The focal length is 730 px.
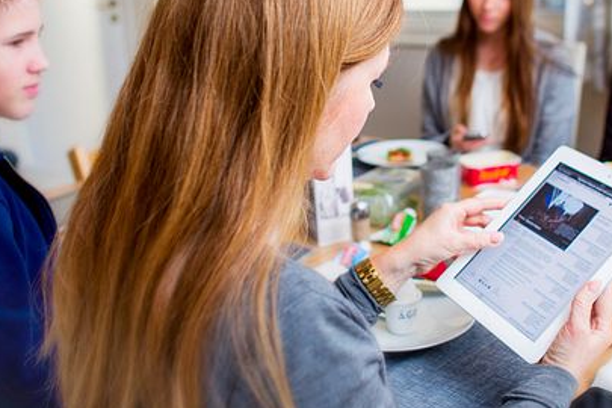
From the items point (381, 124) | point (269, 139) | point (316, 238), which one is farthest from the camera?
point (381, 124)

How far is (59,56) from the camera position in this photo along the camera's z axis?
4108 millimetres

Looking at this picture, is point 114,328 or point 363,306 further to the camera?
point 363,306

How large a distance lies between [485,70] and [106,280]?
1916 mm

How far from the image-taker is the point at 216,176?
0.64 metres

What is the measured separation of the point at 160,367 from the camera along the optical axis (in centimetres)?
63

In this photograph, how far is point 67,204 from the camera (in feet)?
7.50

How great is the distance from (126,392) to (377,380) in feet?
0.71

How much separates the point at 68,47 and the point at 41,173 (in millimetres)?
727

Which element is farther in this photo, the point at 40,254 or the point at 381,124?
the point at 381,124

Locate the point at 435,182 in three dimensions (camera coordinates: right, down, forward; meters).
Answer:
(0.26, -0.04, 1.45)

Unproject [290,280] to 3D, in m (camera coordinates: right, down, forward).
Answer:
(-0.01, 0.07, 0.64)

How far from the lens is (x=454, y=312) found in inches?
42.4

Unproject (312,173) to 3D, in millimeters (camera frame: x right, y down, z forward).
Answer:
(7, -31, 723)

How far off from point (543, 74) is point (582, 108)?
0.72m

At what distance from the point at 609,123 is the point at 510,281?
4.82 feet

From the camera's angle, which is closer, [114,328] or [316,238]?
[114,328]

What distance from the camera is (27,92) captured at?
1.28 m

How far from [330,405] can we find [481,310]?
0.35 metres

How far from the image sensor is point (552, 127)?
217 centimetres

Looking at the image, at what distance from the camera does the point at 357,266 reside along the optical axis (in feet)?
3.34

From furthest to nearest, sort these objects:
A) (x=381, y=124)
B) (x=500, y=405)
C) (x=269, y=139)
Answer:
(x=381, y=124), (x=500, y=405), (x=269, y=139)

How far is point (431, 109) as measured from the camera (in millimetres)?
2456
